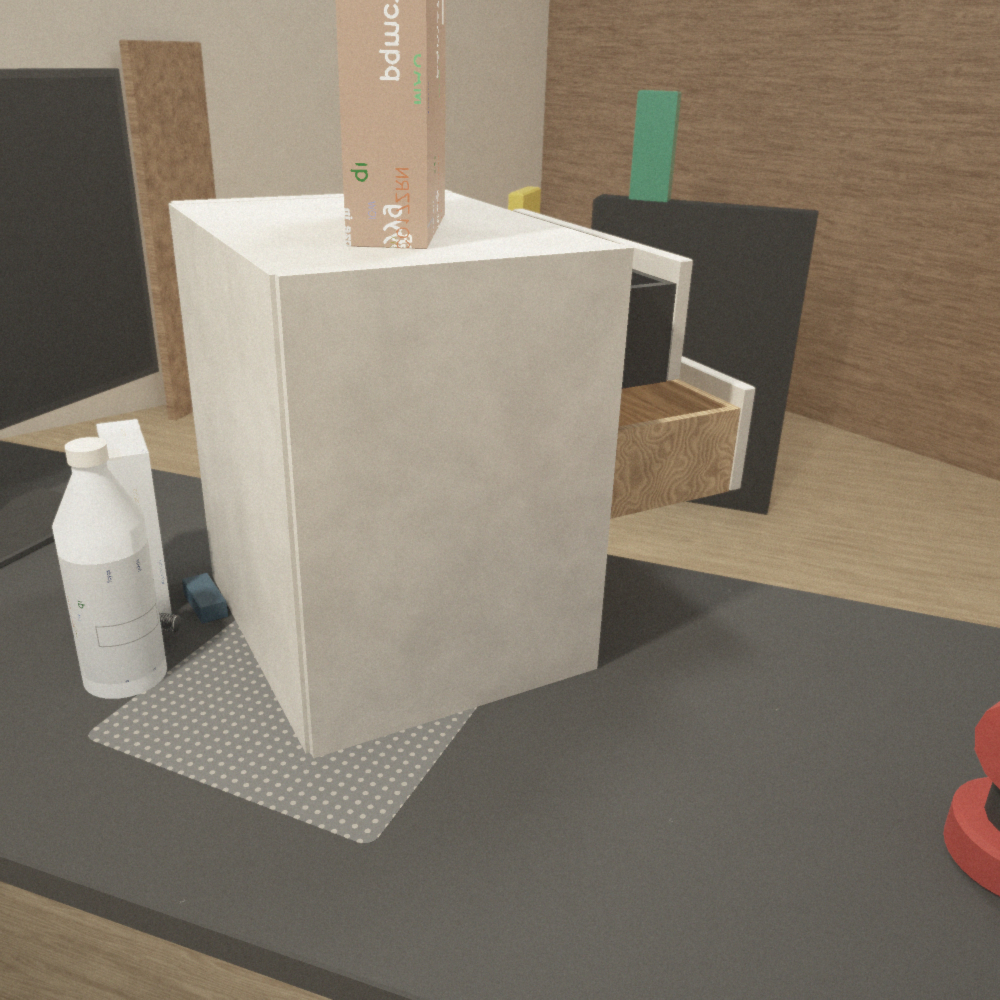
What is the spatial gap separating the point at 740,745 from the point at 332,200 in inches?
23.39

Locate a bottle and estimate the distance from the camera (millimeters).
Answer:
[108,578], 749 millimeters

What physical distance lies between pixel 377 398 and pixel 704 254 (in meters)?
2.247

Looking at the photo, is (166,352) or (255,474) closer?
(255,474)

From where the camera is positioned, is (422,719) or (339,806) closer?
(339,806)

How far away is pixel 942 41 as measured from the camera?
118.71 inches

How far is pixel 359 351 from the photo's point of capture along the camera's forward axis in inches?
24.42

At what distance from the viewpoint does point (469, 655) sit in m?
0.773

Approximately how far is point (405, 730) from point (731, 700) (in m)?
0.282

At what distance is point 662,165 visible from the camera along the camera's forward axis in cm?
263.9

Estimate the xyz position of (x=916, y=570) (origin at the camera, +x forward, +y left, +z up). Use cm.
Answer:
(265.5, -117.1, -19.8)

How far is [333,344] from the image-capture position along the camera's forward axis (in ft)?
2.000

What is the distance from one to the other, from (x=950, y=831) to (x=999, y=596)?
2138 mm

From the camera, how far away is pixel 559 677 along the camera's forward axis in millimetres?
835

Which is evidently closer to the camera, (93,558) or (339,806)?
(339,806)

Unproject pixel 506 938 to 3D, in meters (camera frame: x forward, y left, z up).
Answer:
(0.593, -0.004, -0.275)

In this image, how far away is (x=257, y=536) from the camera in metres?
0.751

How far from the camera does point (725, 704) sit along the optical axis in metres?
0.813
